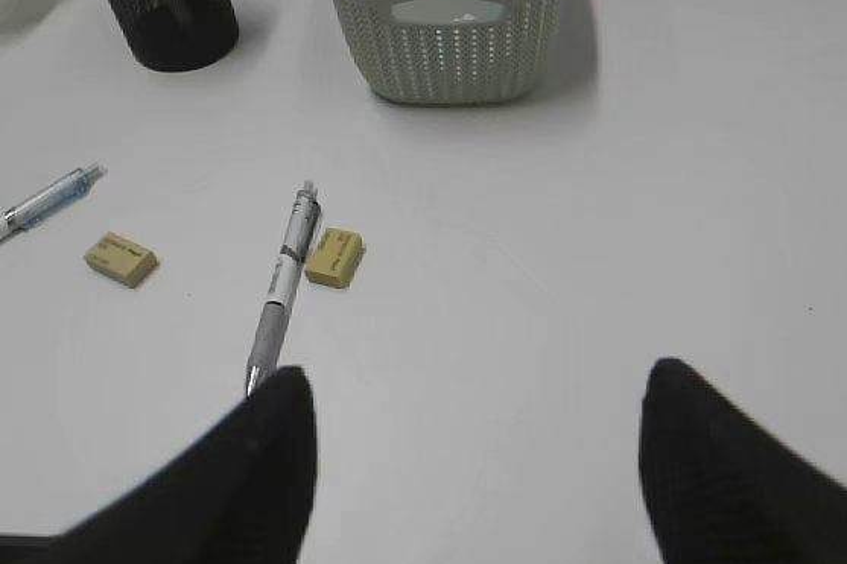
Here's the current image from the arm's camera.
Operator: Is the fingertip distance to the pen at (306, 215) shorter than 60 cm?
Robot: yes
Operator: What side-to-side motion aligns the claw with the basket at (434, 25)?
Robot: 2.1 cm left
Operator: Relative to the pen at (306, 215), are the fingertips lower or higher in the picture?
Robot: lower
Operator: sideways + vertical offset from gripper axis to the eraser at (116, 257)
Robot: 19.4 cm left, 9.3 cm down
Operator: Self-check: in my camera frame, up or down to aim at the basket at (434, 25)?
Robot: up
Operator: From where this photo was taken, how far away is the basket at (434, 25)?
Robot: 43.4 cm
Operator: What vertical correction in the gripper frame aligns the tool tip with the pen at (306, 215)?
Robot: 7.9 cm down
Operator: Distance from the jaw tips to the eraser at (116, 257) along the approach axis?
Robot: 27.9 cm
